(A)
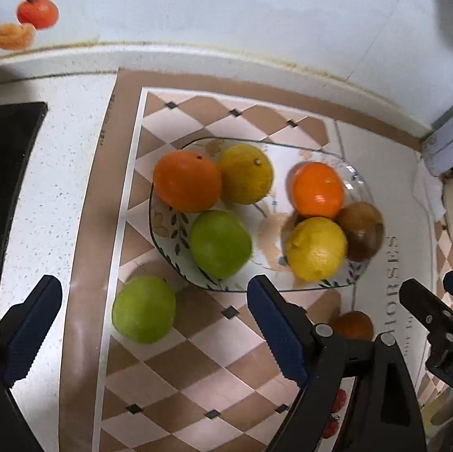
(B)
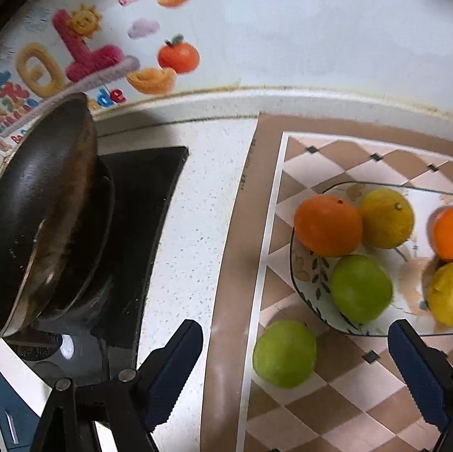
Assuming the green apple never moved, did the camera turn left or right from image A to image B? Left
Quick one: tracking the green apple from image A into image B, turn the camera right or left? Right
